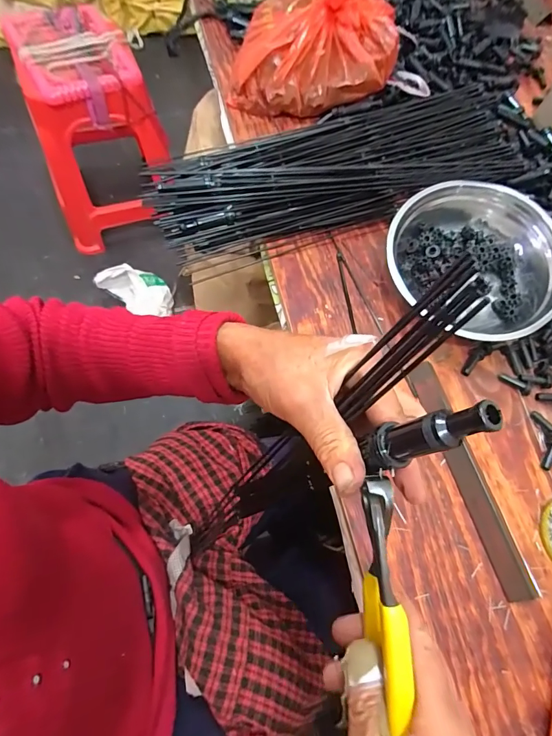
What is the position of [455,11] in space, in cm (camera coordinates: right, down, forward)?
(34.3, -66.8, 76.2)

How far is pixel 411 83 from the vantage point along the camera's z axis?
66.4 cm

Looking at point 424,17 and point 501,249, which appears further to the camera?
point 424,17

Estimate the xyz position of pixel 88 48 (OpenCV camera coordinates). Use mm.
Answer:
(-479, -825, 1121)

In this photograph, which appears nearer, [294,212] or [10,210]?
[294,212]

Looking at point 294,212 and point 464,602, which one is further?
point 294,212

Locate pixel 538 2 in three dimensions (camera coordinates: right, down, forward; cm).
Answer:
(59.8, -82.3, 90.2)

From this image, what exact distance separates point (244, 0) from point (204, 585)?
97.4cm

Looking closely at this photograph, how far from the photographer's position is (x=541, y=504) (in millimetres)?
425

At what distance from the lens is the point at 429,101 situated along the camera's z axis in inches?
24.70

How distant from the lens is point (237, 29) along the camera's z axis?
732mm

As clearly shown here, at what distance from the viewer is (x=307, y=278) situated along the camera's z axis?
540 mm

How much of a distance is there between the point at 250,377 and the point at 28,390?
19.3 centimetres

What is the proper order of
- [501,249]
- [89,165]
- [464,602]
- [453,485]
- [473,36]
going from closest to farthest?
1. [464,602]
2. [453,485]
3. [501,249]
4. [473,36]
5. [89,165]

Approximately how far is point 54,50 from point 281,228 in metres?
1.00

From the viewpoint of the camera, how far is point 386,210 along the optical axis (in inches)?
22.71

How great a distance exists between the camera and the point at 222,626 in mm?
450

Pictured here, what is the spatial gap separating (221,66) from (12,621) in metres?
0.80

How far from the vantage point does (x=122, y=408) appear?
4.084ft

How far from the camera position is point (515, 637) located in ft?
1.22

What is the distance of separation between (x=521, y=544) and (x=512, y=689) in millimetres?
132

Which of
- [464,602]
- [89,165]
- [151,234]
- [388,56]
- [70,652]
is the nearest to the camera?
[70,652]

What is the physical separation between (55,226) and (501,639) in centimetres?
194.5
